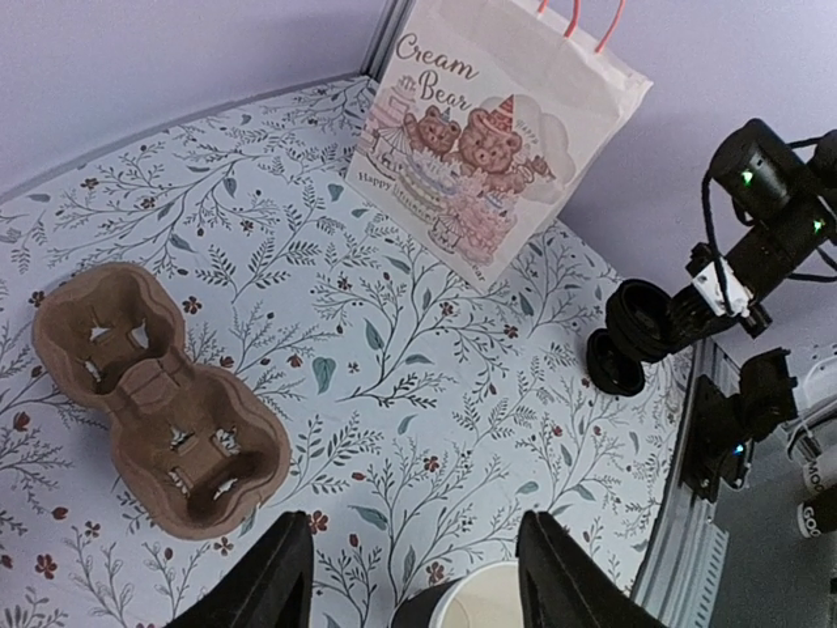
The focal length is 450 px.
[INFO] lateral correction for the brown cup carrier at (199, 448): Left
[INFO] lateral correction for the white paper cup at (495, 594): Right
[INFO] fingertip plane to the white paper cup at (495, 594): 8.0 cm
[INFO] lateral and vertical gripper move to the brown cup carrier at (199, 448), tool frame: 15.2 cm left and 12.2 cm down
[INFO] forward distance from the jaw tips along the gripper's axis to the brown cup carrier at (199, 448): 14.6 cm
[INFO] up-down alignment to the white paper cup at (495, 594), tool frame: 18.8 cm down
